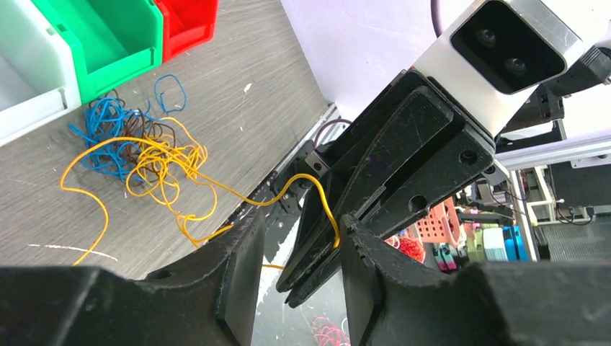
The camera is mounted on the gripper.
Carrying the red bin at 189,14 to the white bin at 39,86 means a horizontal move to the left in the frame.
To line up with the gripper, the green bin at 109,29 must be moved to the right in this image.
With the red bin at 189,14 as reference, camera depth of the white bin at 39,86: closer.
